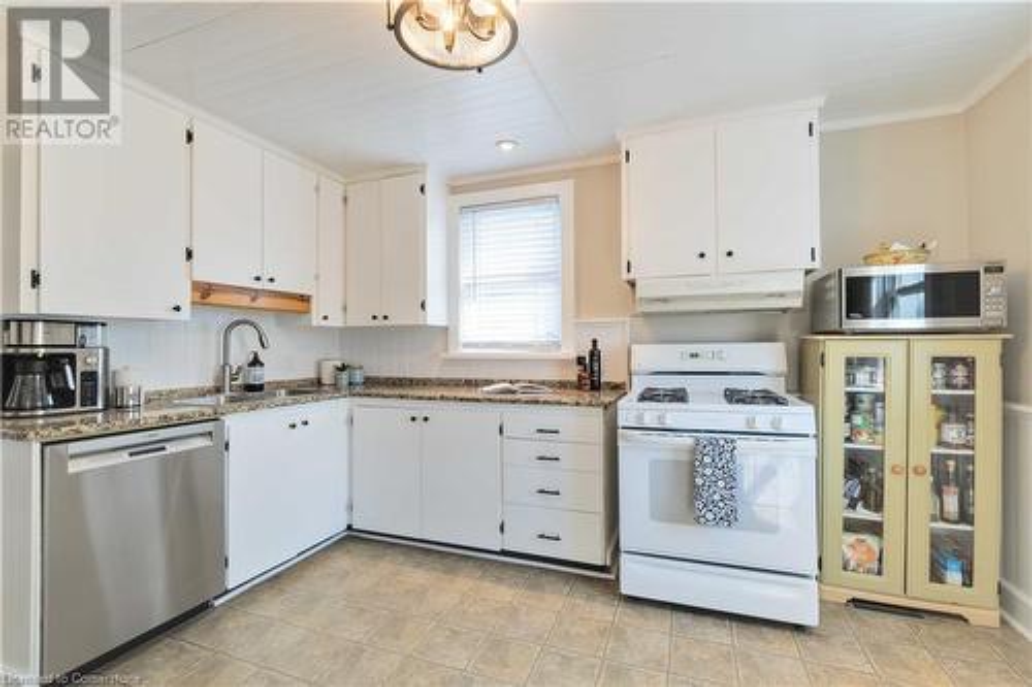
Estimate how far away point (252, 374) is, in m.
2.854
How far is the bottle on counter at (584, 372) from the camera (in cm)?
291.6
